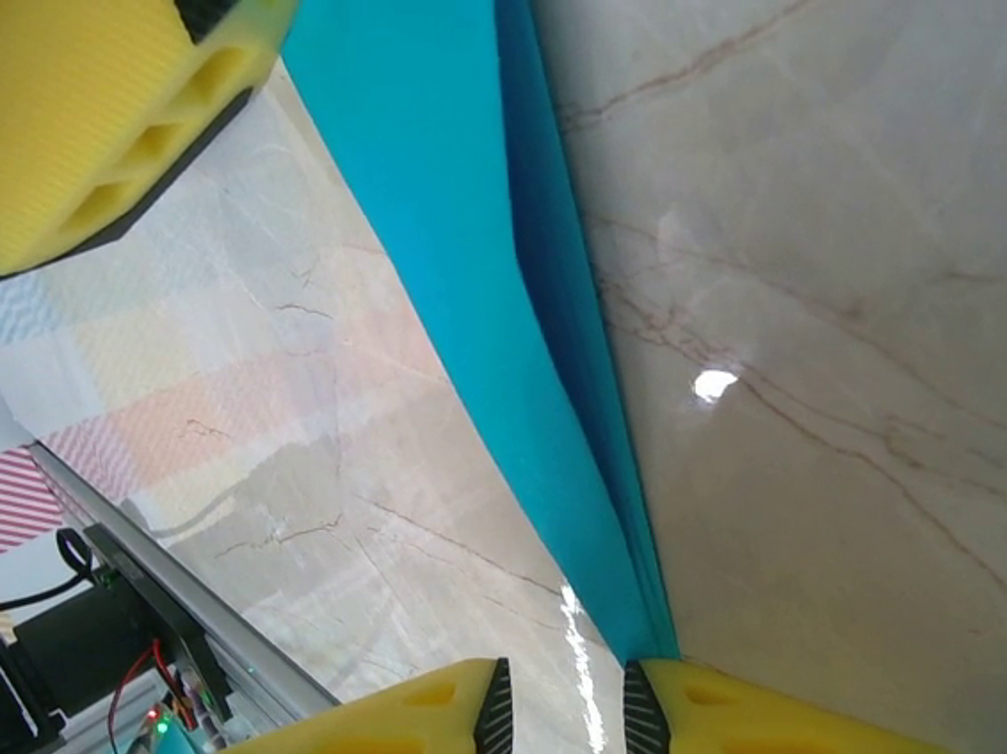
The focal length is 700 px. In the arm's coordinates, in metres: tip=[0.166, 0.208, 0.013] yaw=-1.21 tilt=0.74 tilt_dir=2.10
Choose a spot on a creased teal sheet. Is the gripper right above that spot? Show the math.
Creased teal sheet: at (424, 93)
Where the gripper would land: (610, 656)
Error right in the picture ≈ -0.024 m
Error up in the picture ≈ 0.070 m
Picture right, in the arm's axes = (cos(yaw), sin(yaw)) = (cos(-1.21), sin(-1.21)) = (0.353, -0.936)
Picture up, in the arm's axes = (-sin(yaw), cos(yaw)) = (0.936, 0.353)
Move = error right × picture right + error up × picture up = -0.024 × (0.353, -0.936) + 0.070 × (0.936, 0.353) = (0.057, 0.047) m
Goal = tip + move = (0.166, 0.208) + (0.057, 0.047) = (0.223, 0.255) m
Distance to move = √(0.057² + 0.047²) = 0.074 m
Lined up (within 0.02 m)? 0.074 ≥ 0.02, so no
